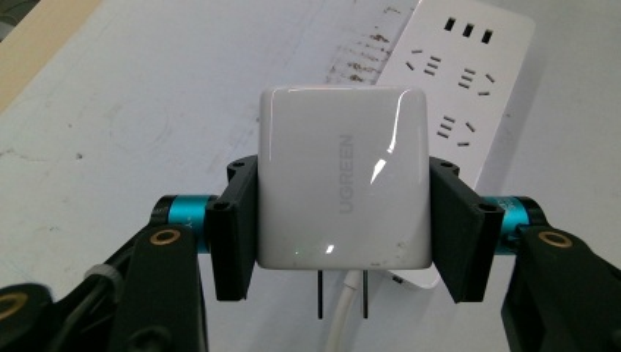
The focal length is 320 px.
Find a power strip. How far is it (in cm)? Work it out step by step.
Position in the image: (459, 94)
Endpoints: (388, 60), (506, 105)
Span in the image = √((506 - 388)² + (105 - 60)²) = 126 px
Real span ≈ 8.5 cm
Depth = focal length · real span / span in the image = 320 · 8.5 / 126 = 21.6 cm
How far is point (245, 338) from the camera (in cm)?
20.5
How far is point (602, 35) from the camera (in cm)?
25.7
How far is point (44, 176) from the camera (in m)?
0.26
